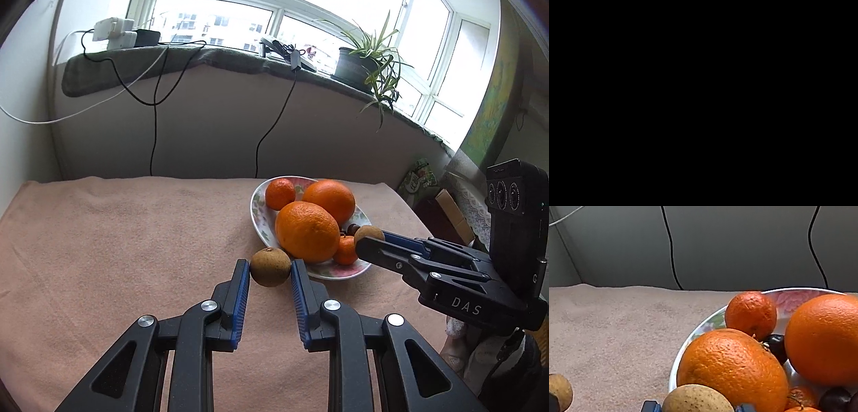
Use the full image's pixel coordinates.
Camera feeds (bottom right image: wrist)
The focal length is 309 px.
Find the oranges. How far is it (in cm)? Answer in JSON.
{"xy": [734, 372], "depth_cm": 16.2}
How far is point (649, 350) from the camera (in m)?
0.298
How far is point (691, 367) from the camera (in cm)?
17.2
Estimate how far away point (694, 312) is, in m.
0.326
